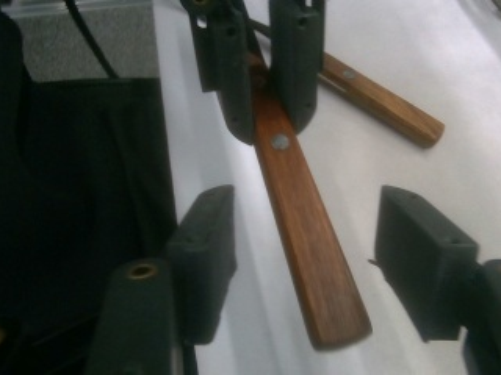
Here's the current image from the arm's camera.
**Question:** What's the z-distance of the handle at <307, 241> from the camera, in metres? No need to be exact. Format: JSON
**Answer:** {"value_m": 0.10}

